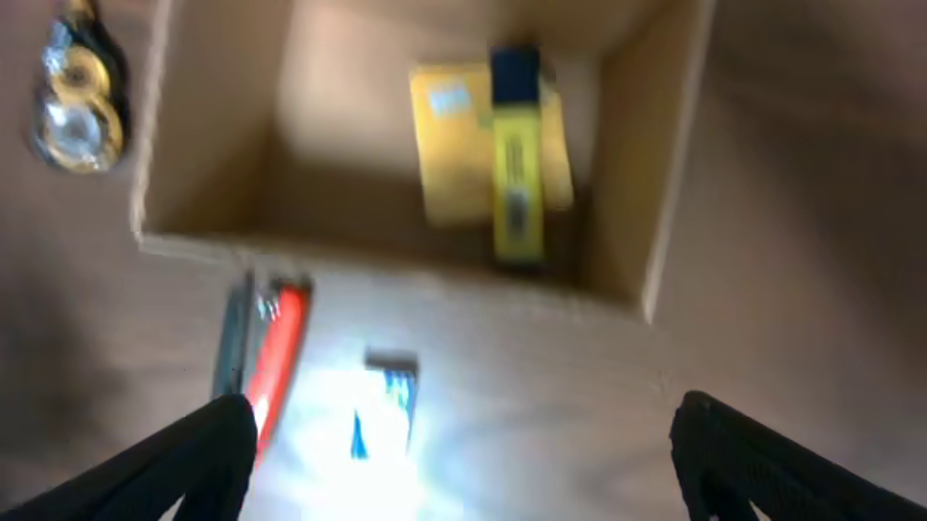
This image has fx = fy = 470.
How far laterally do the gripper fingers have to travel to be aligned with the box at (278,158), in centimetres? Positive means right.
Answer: -10.1
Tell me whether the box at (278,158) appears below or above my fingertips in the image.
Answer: above
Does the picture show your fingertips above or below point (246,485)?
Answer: above
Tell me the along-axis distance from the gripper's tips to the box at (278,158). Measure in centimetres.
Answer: 18.7
